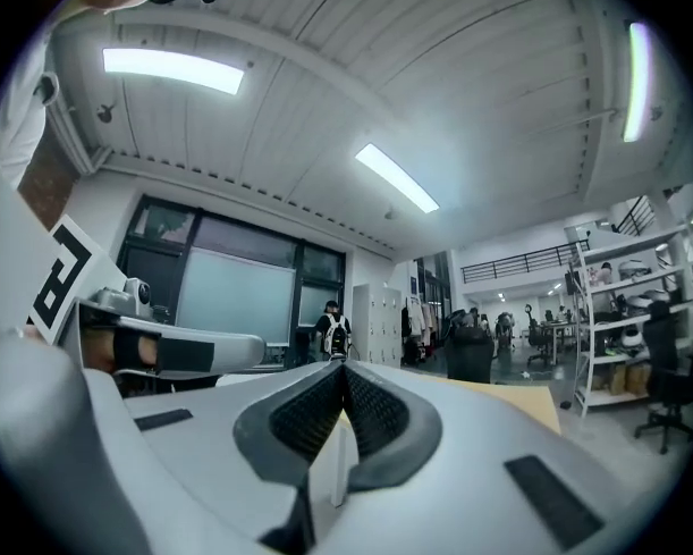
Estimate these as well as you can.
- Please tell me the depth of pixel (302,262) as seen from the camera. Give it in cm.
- Roughly 273.3 centimeters.
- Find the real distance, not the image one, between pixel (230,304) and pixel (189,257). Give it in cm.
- About 84.0 centimeters.
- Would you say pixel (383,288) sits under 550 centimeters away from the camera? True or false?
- True
